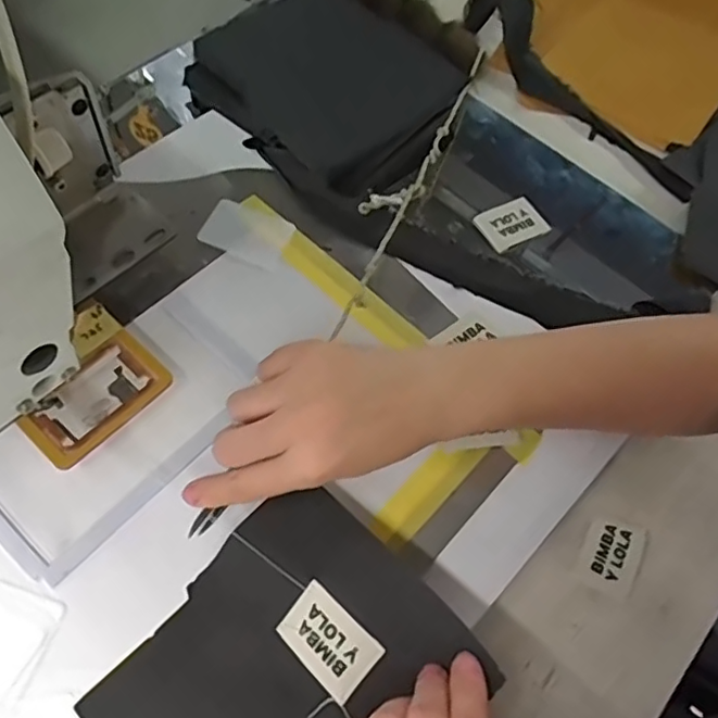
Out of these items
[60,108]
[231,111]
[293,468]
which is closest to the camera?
[293,468]

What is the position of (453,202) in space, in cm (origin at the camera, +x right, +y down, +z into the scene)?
(7.5, -12.4, 51.8)

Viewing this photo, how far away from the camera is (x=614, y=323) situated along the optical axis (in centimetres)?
38.3

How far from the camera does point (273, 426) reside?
0.308m

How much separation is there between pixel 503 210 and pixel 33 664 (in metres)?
0.416

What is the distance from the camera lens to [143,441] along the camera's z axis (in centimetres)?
38.1

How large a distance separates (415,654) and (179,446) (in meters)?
0.174

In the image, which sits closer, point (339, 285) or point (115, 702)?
point (115, 702)

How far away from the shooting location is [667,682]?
14.76 inches

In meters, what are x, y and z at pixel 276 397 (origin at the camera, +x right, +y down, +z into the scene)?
(-0.040, 0.018, 0.310)

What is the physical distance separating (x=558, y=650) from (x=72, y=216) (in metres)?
0.397

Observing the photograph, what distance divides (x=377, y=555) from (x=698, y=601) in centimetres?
21.3

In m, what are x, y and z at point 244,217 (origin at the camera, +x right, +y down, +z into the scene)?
(-0.082, -0.101, 0.462)

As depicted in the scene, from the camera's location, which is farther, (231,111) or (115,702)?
(231,111)

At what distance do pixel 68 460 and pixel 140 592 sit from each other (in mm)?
82

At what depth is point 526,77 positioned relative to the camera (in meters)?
0.578

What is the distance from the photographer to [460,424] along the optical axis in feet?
1.124

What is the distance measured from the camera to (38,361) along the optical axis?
11.27 inches

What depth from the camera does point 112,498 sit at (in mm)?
366

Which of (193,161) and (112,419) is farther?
(193,161)

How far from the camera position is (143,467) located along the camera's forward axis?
1.227ft

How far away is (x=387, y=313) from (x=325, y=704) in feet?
0.782

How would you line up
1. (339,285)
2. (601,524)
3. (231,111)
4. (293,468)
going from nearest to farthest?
(293,468), (601,524), (339,285), (231,111)
